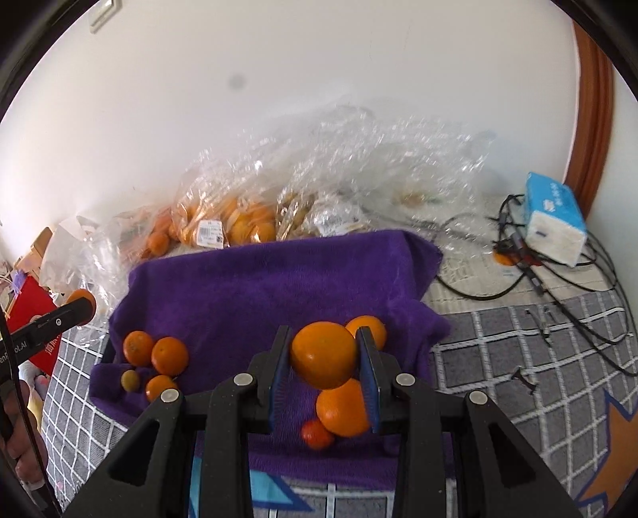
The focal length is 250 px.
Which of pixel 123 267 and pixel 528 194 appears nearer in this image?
pixel 528 194

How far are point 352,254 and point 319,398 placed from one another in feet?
0.462

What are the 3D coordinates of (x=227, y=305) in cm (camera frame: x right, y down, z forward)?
(-10.3, 3.6, 24.8)

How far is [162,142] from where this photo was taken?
0.314m

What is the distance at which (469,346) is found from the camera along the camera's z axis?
0.581ft

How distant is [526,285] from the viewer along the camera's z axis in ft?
0.659

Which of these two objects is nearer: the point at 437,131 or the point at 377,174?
the point at 437,131

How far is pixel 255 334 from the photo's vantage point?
0.218 m

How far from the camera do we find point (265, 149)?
270 mm

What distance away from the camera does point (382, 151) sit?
0.251 metres

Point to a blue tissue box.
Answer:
[554, 223]

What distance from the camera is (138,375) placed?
18.8cm

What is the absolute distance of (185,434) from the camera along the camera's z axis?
0.183 ft

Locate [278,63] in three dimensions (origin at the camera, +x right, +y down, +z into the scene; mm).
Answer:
(-60, -277, 234)

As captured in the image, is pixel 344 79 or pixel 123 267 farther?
pixel 123 267

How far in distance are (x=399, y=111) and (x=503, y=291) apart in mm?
260

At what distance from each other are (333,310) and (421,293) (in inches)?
3.41

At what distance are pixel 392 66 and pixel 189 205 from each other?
13.85 inches
